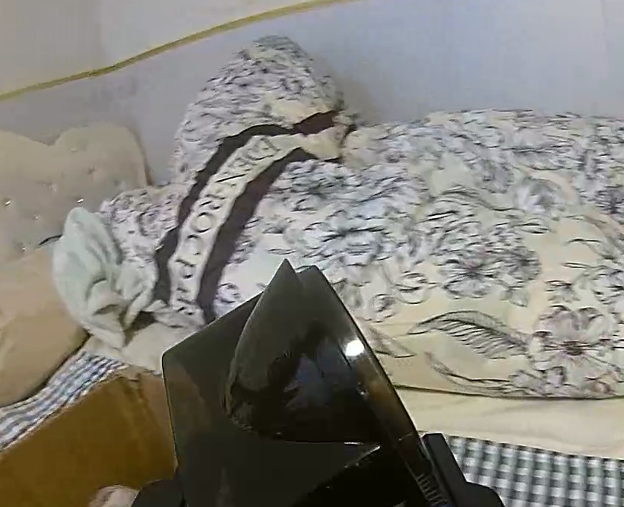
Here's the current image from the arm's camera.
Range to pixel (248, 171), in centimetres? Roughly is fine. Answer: Approximately 68 centimetres.
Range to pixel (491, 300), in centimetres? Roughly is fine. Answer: Approximately 49 centimetres.
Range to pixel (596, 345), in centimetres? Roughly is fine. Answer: Approximately 44 centimetres.
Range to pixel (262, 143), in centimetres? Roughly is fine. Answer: Approximately 73 centimetres.
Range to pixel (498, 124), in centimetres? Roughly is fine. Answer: Approximately 70 centimetres.
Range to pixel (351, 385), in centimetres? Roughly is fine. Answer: Approximately 9 centimetres.
